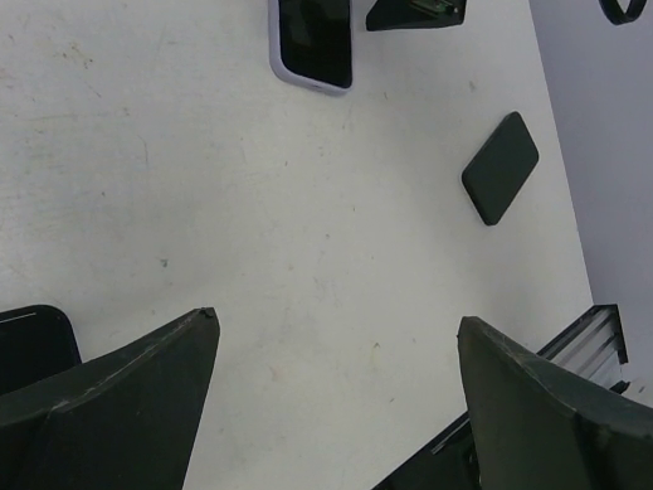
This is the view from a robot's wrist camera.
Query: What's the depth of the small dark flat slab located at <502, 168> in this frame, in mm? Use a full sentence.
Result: Along the camera's viewing axis, the small dark flat slab located at <502, 168> is 552 mm out.
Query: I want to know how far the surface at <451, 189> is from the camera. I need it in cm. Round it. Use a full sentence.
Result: The z-distance from the camera to the surface at <451, 189> is 50 cm.
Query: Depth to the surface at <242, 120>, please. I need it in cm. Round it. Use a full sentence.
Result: Along the camera's viewing axis, the surface at <242, 120> is 36 cm out.
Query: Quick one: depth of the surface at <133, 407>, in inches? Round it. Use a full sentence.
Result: The camera is separated from the surface at <133, 407> by 4 in.
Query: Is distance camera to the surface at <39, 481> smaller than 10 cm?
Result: Yes.
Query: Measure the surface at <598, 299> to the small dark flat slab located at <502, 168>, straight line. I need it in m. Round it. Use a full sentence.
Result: Measured in 3D, the distance from the surface at <598, 299> to the small dark flat slab located at <502, 168> is 0.33 m.
